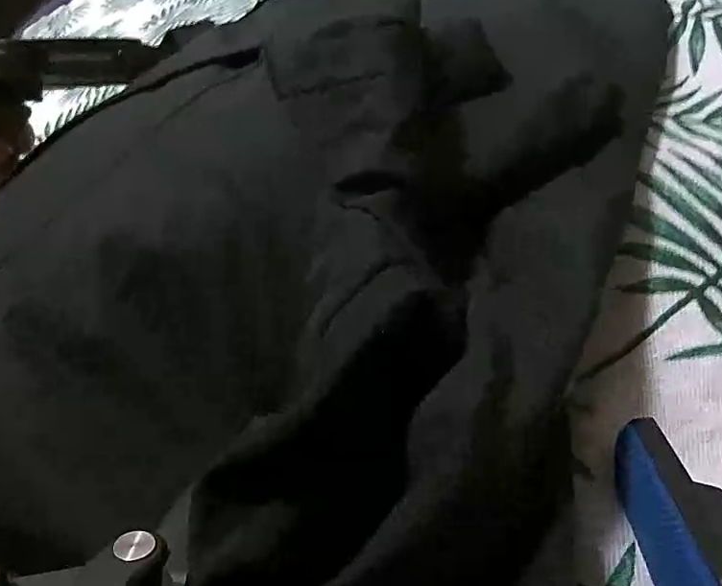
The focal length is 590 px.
Q: Please estimate how far the surface at (538, 386) lies from the surface at (431, 561).
(A) 2 centimeters
(B) 4 centimeters
A: (B)
Q: Measure the surface at (631, 257) to the surface at (699, 286), straight line.
(A) 6 centimeters
(B) 11 centimeters
(C) 2 centimeters
(D) 4 centimeters
A: (C)
Q: Say whether the surface at (699, 286) is located less than 6 centimeters from the camera that shot this.
(A) Yes
(B) No
A: (B)
